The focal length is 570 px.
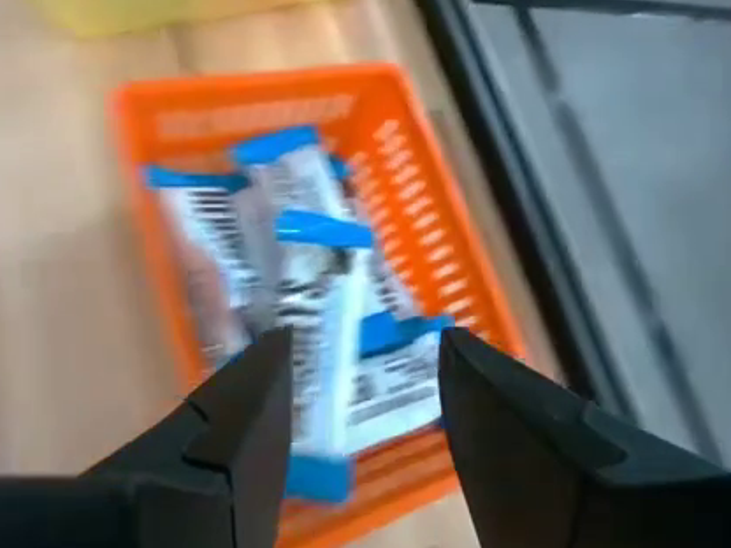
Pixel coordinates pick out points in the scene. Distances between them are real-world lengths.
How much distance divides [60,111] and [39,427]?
12.3cm

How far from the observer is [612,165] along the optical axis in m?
1.62

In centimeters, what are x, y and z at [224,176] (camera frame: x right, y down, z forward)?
(-5.3, -3.7, 21.2)

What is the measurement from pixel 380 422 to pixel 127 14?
0.655 feet

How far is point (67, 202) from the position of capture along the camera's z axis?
0.21 metres

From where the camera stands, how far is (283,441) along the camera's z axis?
0.09 m

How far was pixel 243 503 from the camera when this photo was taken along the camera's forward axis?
6.5 cm

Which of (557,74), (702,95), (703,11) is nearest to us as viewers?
(557,74)

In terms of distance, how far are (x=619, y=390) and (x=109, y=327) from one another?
21.6 centimetres

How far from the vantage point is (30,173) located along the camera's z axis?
208 millimetres

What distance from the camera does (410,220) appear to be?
22.6 cm

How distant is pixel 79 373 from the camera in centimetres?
19.3

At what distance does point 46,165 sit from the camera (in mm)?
211

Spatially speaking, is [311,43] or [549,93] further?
[549,93]

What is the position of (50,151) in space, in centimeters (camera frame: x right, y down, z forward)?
(-12.3, -4.8, 21.4)

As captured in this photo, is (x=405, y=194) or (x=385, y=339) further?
(x=405, y=194)

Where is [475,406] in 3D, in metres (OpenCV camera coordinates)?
(0.017, 0.020, 0.090)

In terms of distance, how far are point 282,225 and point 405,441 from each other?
0.09 m

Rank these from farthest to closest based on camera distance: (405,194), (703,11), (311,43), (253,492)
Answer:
(703,11) > (311,43) > (405,194) > (253,492)

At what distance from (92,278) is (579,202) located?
1.51 meters

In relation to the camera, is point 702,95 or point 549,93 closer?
point 549,93

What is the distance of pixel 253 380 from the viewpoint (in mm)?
82

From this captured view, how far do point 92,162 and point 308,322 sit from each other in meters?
0.11
